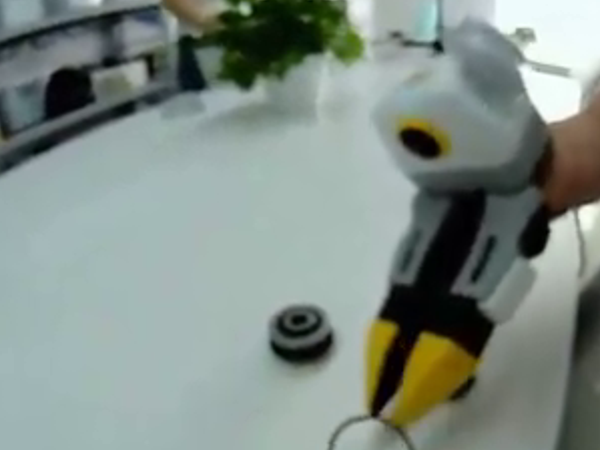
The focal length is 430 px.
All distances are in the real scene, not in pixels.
How far from the spot at (131,400) is the spot at (297,187)? A rough figure will do.
Approximately 339 mm
Work out how far the spot at (11,93) is from the spot at (546,161). A rough figure will do.
Approximately 2394 mm
How far is the spot at (265,63) from the spot at (332,183)? A rough figure will do.
Approximately 444 mm
Judge whether the spot at (11,93) lies more than 1000 mm away from the camera.
Yes
I'd like the distance from the camera to the spot at (332,183). A rough figure will do.
Approximately 529 mm
What depth does the camera see the spot at (265,63) at? A rough figure will do.
Approximately 847 mm
